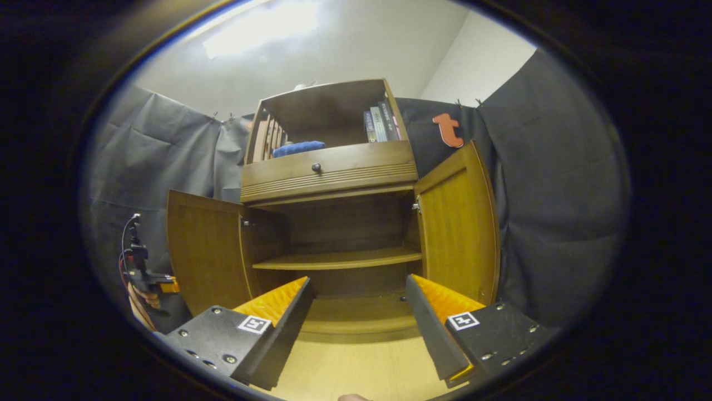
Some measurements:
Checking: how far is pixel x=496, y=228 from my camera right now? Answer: 16.6 cm
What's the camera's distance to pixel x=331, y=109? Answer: 71.9 cm
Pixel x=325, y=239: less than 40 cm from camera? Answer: no
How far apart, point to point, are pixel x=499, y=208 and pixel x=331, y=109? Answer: 109.7 cm
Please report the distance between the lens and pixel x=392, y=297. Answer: 66.6 cm
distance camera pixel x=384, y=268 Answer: 75.0 cm
